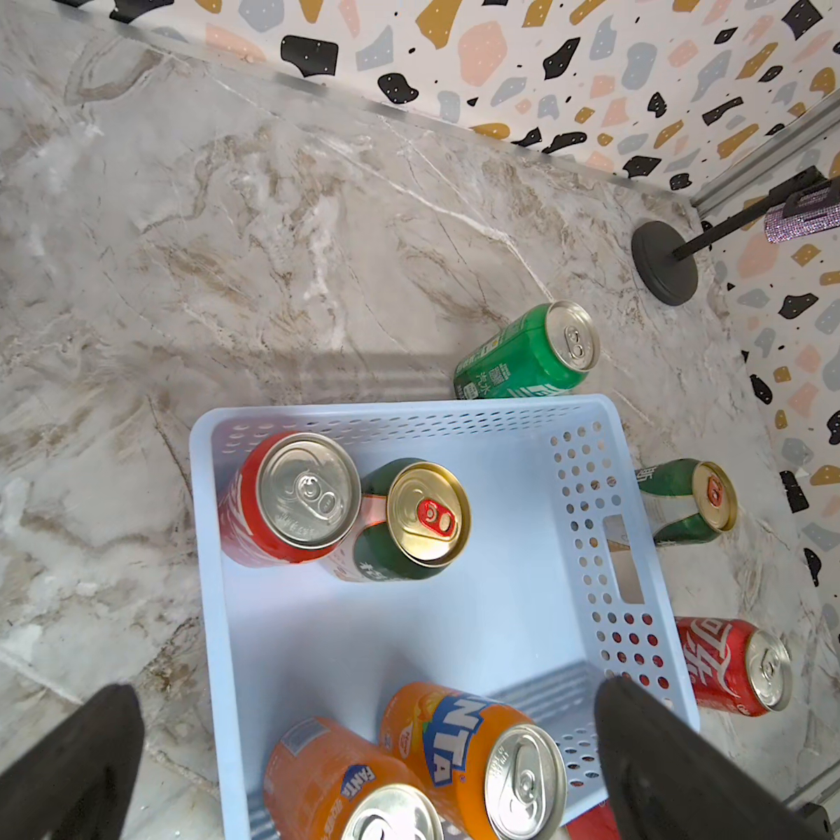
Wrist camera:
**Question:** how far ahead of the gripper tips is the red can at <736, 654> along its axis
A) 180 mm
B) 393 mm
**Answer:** A) 180 mm

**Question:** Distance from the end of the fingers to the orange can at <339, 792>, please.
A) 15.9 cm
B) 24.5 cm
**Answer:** A) 15.9 cm

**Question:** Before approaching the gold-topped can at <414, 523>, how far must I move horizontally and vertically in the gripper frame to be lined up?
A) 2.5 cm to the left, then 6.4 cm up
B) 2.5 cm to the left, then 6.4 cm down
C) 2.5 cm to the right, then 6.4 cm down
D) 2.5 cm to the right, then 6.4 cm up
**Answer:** C) 2.5 cm to the right, then 6.4 cm down

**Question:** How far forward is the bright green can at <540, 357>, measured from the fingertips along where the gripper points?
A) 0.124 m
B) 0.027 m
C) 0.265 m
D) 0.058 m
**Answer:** C) 0.265 m

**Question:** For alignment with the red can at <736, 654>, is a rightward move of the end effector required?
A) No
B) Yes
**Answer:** B) Yes

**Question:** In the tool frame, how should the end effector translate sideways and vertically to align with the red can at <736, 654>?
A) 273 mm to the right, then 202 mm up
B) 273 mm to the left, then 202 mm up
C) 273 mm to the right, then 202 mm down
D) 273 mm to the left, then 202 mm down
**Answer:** C) 273 mm to the right, then 202 mm down

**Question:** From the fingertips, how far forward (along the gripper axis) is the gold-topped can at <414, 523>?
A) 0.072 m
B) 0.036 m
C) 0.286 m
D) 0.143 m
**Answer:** D) 0.143 m

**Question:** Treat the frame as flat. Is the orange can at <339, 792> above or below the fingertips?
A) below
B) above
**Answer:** A) below

